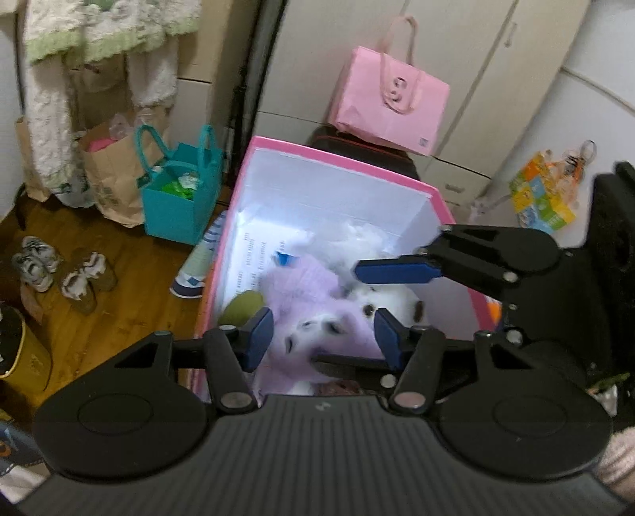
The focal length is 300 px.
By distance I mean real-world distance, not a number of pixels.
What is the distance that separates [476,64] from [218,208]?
1082 mm

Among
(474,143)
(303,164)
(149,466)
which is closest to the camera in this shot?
(149,466)

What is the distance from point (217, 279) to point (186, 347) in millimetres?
71

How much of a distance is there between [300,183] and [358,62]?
2.088 feet

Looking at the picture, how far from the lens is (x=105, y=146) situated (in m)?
0.659

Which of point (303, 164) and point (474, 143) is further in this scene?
point (474, 143)

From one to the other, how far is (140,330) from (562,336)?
1030mm

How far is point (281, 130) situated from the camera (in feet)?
3.111

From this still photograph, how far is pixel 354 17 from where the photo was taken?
0.673 meters

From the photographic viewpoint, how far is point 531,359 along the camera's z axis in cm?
6.9

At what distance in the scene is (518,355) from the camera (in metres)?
0.073

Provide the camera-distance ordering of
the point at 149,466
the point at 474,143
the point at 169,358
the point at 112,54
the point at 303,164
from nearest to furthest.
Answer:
the point at 149,466, the point at 169,358, the point at 303,164, the point at 112,54, the point at 474,143

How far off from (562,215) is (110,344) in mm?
1526

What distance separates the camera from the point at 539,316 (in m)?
0.114

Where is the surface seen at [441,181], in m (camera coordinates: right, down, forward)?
(0.517, -0.268, 1.172)

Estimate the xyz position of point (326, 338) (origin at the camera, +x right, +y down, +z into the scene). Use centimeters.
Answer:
(0.4, 6.1, 18.8)

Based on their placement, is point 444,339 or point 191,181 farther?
point 191,181

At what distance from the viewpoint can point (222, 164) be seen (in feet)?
3.245

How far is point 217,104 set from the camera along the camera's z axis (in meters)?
0.994

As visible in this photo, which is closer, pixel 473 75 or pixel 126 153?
pixel 126 153

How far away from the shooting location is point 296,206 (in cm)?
32.3

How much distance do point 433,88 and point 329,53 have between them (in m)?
0.335

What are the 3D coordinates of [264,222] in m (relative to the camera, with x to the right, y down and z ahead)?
(-0.064, -0.025, 0.334)
